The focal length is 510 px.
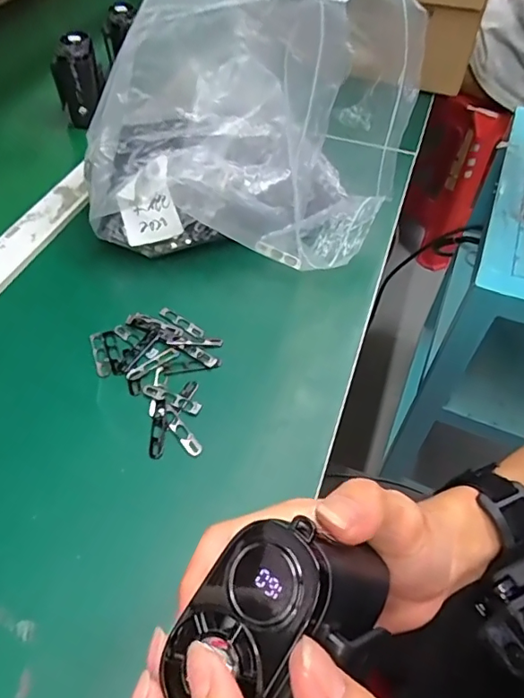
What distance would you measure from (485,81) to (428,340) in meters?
0.660

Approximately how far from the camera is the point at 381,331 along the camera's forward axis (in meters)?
1.342

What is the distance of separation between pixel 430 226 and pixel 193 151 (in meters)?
1.323

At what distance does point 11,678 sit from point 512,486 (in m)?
0.282

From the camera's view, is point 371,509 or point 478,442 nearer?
point 371,509

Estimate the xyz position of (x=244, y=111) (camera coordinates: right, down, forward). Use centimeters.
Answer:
(-1.7, -22.2, 47.4)

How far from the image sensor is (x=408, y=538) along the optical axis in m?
0.206

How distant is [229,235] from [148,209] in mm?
71

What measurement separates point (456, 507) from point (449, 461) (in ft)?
1.919

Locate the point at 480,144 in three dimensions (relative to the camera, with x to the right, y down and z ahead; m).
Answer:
(0.563, -0.528, 1.326)

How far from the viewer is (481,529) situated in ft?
0.862

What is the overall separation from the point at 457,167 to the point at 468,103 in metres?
0.160

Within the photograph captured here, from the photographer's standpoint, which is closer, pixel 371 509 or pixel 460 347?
pixel 371 509

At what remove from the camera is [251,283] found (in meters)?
0.454

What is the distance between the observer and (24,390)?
0.369 m

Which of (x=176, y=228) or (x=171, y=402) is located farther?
(x=176, y=228)

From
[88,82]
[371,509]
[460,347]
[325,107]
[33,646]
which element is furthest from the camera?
[460,347]

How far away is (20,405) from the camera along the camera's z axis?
1.183 ft

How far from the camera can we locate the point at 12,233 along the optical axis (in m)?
0.471

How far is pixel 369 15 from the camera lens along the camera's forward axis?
1.338ft

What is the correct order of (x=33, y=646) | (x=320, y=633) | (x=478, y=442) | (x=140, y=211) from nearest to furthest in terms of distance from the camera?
(x=320, y=633)
(x=33, y=646)
(x=140, y=211)
(x=478, y=442)

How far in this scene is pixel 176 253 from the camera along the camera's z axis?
1.494ft

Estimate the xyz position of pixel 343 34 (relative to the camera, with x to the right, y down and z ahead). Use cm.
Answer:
(4.8, -18.5, 30.0)
